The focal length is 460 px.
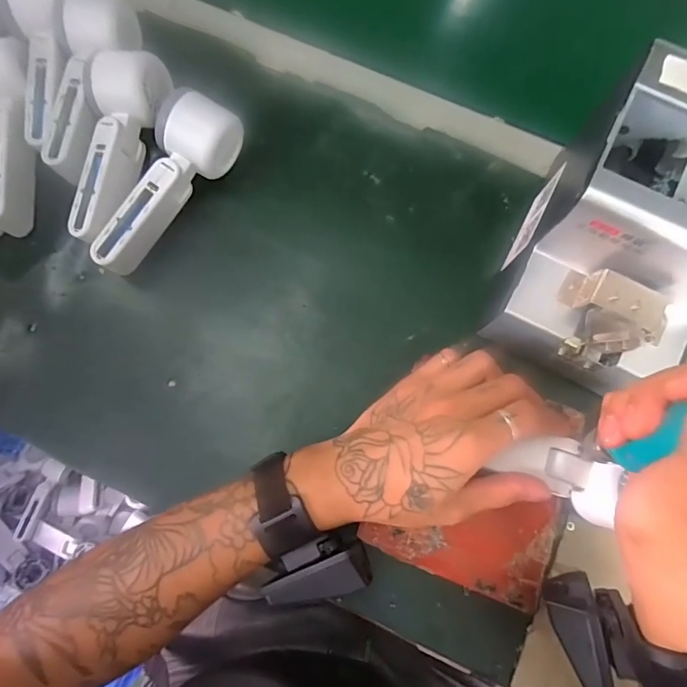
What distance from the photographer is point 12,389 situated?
373mm

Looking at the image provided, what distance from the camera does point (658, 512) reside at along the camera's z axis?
0.678 ft

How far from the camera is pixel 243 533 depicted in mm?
286

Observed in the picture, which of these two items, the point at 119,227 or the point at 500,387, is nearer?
the point at 500,387

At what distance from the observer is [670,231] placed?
259 mm

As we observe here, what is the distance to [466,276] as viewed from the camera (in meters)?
0.396

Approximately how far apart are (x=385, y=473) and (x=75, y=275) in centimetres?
30.7

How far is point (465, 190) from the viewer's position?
407 mm

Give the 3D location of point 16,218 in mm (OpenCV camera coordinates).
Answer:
(-272, -104, 380)

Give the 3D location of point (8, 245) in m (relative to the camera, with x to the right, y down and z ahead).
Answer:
(-0.294, -0.086, 0.401)

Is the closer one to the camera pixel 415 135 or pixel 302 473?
pixel 302 473

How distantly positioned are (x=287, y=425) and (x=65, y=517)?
664mm

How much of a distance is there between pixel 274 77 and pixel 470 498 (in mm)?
399

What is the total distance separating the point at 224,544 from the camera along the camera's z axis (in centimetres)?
28.5

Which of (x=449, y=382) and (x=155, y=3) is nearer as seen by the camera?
(x=449, y=382)

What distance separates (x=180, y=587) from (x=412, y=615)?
17.5cm

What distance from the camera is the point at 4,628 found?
273 millimetres

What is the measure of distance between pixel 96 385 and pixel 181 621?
0.674 feet

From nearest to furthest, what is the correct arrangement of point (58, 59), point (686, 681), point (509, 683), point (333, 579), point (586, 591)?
point (686, 681) → point (586, 591) → point (333, 579) → point (509, 683) → point (58, 59)

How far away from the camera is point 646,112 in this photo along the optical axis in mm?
289

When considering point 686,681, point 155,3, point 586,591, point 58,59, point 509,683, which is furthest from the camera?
point 155,3

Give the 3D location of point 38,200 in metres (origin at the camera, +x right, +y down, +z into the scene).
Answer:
(-0.263, -0.123, 0.394)

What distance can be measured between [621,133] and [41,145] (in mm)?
438
